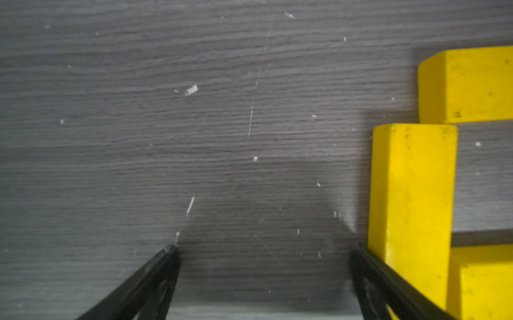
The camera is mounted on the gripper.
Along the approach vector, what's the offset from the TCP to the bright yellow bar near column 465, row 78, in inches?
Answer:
I'd say 0.8 inches.
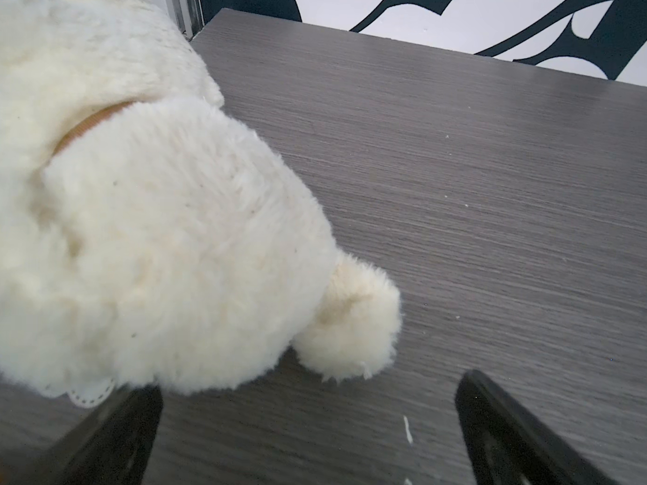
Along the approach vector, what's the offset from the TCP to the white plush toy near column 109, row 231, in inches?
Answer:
I'd say 0.4 inches.
